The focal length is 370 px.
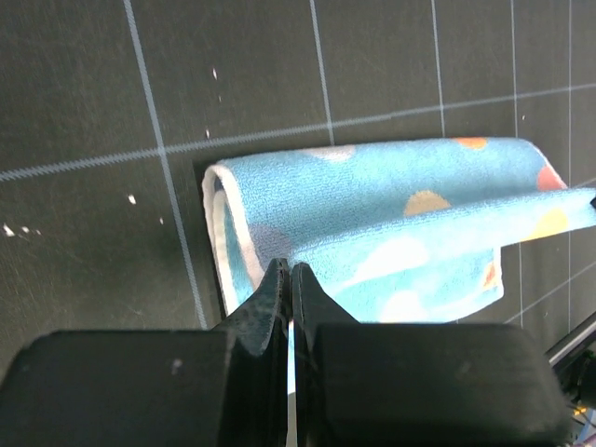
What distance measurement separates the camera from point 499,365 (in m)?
0.032

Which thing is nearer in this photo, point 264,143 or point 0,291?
point 0,291

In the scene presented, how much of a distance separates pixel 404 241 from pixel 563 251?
35.1 centimetres

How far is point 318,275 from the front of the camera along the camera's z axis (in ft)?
0.499

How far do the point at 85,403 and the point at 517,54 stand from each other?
0.405 meters

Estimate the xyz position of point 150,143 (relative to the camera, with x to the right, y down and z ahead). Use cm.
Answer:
(-7.3, -4.0, 17.8)

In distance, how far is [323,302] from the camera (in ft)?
0.325

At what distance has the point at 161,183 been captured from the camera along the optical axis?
0.600 feet

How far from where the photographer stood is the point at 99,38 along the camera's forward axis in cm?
16.2

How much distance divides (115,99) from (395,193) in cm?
15.7

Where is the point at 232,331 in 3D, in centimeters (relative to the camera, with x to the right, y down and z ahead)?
(-1.5, 2.3, 8.0)

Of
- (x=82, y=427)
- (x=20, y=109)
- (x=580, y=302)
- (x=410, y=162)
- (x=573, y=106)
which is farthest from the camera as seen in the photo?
(x=580, y=302)

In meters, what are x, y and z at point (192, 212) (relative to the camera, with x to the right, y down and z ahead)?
(-0.056, -0.007, 0.192)

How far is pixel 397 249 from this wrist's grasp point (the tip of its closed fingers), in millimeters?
56

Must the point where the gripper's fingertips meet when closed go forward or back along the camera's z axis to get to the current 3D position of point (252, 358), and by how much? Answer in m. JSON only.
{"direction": "back", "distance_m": 0.105}

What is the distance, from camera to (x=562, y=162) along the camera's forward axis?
0.391 metres

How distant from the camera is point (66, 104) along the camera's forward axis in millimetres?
159

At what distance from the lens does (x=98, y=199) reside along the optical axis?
0.169 metres

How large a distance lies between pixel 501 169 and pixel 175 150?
0.738 ft

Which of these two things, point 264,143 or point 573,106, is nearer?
point 264,143

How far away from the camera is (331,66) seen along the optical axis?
0.745 feet

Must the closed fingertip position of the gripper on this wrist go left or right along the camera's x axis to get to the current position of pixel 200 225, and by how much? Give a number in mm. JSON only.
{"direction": "left", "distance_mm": 49}

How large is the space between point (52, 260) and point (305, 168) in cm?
12.7

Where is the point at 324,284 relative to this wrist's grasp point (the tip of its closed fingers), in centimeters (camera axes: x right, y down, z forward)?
(1.4, 0.7, 0.6)

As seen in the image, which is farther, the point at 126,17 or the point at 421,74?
the point at 421,74

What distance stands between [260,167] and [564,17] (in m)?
0.382

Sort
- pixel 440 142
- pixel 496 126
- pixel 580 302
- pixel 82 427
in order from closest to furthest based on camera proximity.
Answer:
1. pixel 82 427
2. pixel 440 142
3. pixel 496 126
4. pixel 580 302
